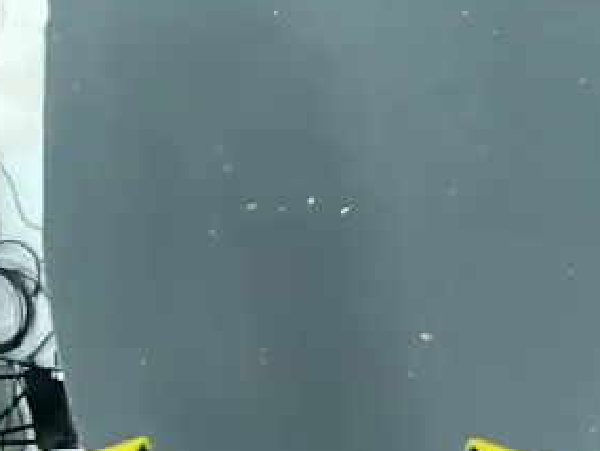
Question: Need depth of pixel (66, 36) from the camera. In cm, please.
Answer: 33.2 centimeters.

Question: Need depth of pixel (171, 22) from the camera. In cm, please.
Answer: 32.9 centimeters.

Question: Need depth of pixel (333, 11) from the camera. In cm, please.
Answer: 32.8 centimeters.

